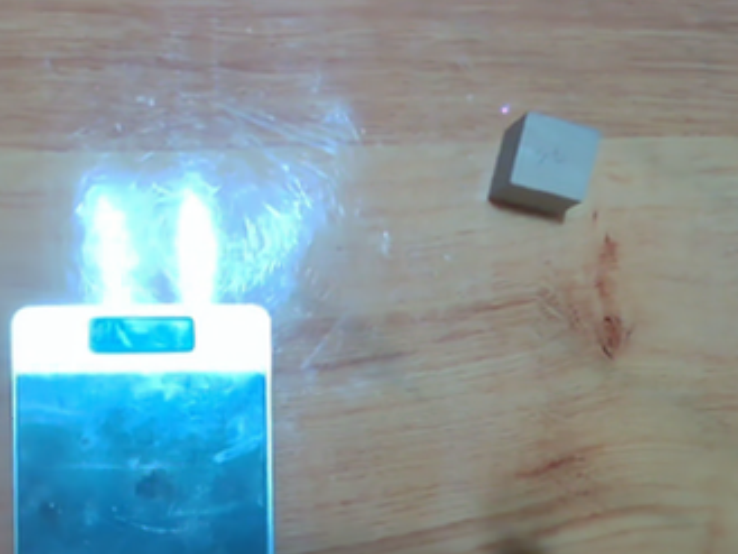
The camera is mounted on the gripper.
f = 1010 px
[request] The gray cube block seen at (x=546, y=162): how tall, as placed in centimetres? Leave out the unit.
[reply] 3.0
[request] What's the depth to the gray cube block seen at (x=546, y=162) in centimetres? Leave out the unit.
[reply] 39.8
